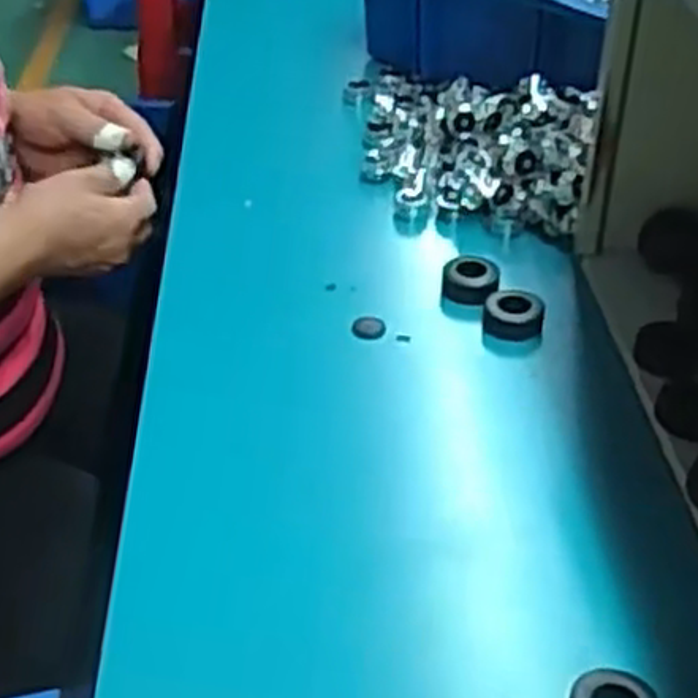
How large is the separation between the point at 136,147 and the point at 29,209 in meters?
0.125

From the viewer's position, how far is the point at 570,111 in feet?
2.608

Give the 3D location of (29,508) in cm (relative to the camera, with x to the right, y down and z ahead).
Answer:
(-25.9, 13.0, 86.7)

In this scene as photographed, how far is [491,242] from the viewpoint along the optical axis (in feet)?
2.575

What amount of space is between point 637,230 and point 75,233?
374mm

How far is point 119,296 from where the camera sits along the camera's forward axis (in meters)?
1.050

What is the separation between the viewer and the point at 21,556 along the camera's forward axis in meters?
0.859

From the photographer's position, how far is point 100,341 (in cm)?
104.1

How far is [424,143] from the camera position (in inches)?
33.51

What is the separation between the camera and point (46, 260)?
2.403 feet

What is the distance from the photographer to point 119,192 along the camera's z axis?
784 mm

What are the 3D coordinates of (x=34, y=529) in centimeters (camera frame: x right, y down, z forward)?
(-25.5, 14.6, 86.4)

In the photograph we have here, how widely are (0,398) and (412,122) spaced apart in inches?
15.09

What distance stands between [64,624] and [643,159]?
553 mm

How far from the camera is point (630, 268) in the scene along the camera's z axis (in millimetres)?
734

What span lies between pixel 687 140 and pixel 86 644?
57.7cm

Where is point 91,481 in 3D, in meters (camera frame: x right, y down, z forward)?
(-0.211, 0.109, 0.877)
